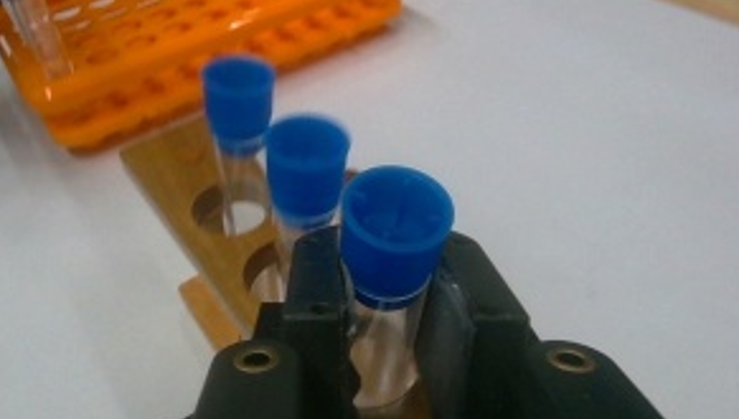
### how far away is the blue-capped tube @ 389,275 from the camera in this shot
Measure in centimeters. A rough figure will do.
~7 centimeters

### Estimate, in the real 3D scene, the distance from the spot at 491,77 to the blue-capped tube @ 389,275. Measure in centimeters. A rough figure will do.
~30 centimeters

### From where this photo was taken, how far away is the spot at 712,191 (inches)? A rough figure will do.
~11 inches

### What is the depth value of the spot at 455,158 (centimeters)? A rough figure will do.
~30 centimeters

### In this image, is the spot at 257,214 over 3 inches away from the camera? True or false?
true

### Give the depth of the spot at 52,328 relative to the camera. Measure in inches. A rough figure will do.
~9 inches

